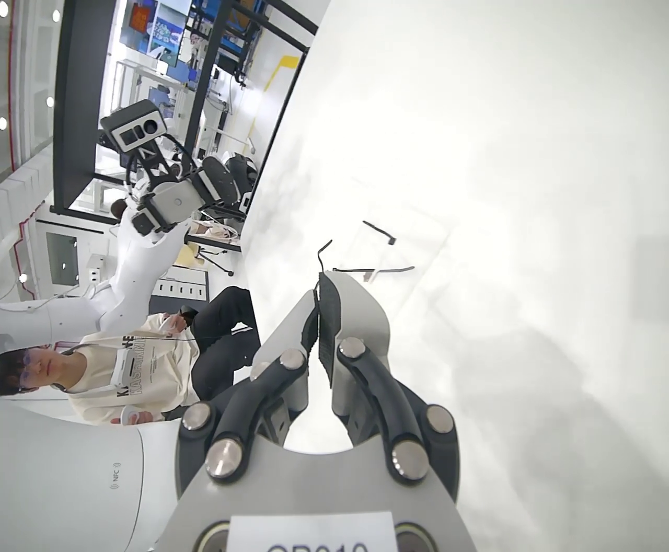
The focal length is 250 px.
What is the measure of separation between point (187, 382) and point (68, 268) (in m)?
4.54

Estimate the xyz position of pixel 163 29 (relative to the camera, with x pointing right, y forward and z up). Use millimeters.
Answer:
(-2102, 2942, 3025)

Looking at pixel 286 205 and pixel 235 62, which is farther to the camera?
pixel 235 62

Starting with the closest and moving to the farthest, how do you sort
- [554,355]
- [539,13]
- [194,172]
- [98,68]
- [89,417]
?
[554,355]
[539,13]
[194,172]
[98,68]
[89,417]

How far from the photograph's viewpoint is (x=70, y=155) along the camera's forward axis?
670 millimetres

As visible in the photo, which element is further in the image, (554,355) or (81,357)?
(81,357)

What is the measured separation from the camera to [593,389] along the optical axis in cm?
10.2

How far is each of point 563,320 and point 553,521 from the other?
0.313 ft

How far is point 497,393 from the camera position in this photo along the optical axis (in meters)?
0.13

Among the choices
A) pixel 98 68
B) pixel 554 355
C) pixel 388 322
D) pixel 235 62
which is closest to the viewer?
pixel 388 322

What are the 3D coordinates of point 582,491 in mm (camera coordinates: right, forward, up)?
(113, 96, -100)

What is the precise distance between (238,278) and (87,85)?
1.77m

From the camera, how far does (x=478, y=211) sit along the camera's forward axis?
0.16 meters

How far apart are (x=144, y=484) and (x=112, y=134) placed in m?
0.51

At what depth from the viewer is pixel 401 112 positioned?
23.1 cm

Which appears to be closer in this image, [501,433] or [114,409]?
[501,433]

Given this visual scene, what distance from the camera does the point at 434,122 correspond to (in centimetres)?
19.9

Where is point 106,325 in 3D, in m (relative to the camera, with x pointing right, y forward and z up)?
(-0.482, 0.524, -0.129)

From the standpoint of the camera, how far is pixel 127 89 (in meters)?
3.16

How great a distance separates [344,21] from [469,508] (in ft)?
1.77

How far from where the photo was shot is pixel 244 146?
120.72 inches

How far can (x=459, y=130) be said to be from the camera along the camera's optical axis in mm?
179

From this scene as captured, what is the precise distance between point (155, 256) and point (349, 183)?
42.2 centimetres
